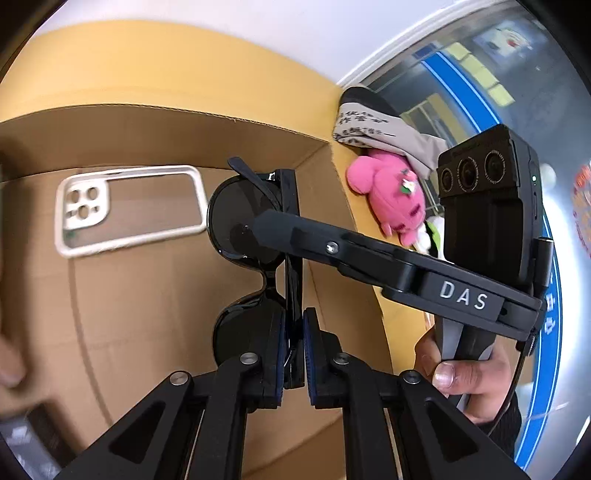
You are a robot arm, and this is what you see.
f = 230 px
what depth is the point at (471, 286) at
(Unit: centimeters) 5.1 centimeters
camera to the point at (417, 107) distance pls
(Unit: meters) 0.608 meters
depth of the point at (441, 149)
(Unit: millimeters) 395 millimeters
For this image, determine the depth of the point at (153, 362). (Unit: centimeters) 14.3 centimeters
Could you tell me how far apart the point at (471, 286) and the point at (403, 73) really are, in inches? 38.2 inches
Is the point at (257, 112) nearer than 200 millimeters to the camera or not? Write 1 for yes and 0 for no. 0
